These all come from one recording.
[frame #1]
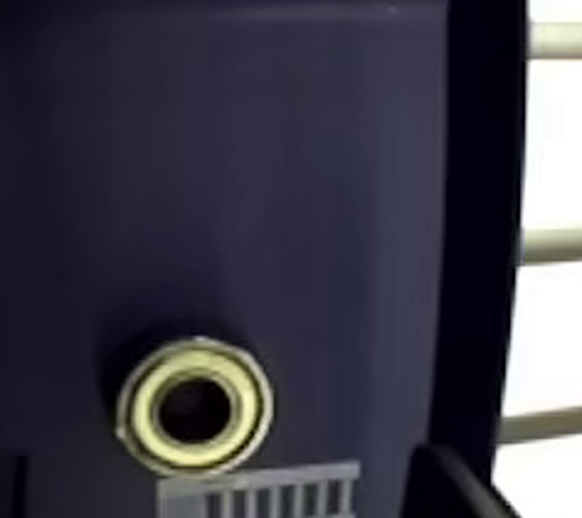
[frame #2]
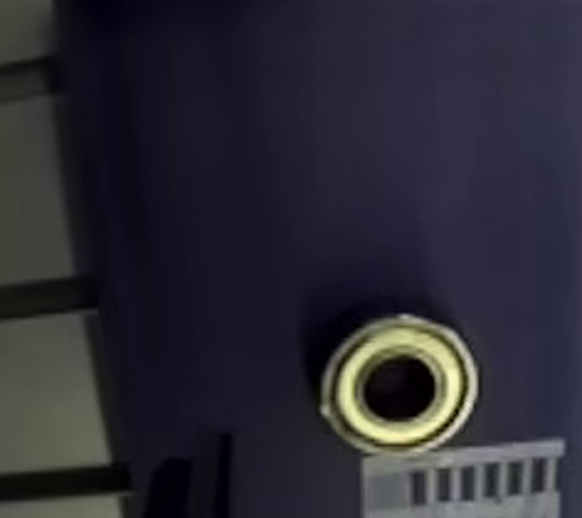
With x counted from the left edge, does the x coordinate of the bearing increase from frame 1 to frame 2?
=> yes
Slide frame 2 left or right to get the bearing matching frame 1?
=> left
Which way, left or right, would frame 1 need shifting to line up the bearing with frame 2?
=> right
